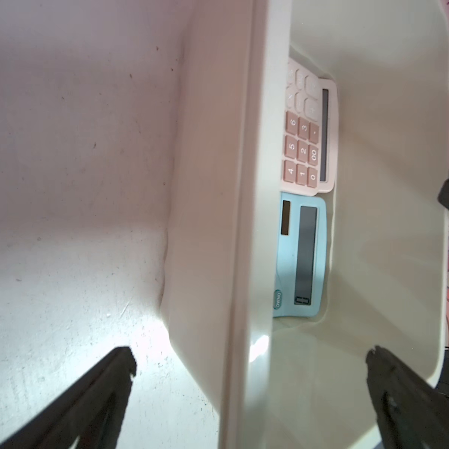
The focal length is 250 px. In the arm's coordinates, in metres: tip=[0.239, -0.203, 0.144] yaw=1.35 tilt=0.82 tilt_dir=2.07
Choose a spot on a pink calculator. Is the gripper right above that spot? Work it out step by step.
Pink calculator: at (310, 148)
Spot straight below the gripper: (248, 362)
Error right in the image ≈ 0.143 m
Error up in the image ≈ 0.123 m
Image right, in the arm's axes = (cos(yaw), sin(yaw)) = (cos(1.35), sin(1.35)) = (0.219, 0.976)
Image up, in the arm's axes = (-sin(yaw), cos(yaw)) = (-0.976, 0.219)
Move = error right × image right + error up × image up = 0.143 × (0.219, 0.976) + 0.123 × (-0.976, 0.219) = (-0.089, 0.167) m
Target = tip + move = (0.239, -0.203) + (-0.089, 0.167) = (0.150, -0.036) m
Distance to move = √((-0.089)² + 0.167²) = 0.189 m
Lined up (within 0.02 m)? 0.189 ≥ 0.02, so no
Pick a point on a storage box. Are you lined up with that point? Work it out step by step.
Storage box: at (379, 42)
Spot straight below the gripper: (248, 362)
Error right in the image ≈ 0.171 m
Error up in the image ≈ 0.205 m
Image right, in the arm's axes = (cos(yaw), sin(yaw)) = (cos(1.35), sin(1.35)) = (0.219, 0.976)
Image up, in the arm's axes = (-sin(yaw), cos(yaw)) = (-0.976, 0.219)
Move = error right × image right + error up × image up = 0.171 × (0.219, 0.976) + 0.205 × (-0.976, 0.219) = (-0.163, 0.212) m
Target = tip + move = (0.239, -0.203) + (-0.163, 0.212) = (0.076, 0.009) m
Distance to move = √((-0.163)² + 0.212²) = 0.267 m
Lined up (within 0.02 m)? 0.267 ≥ 0.02, so no
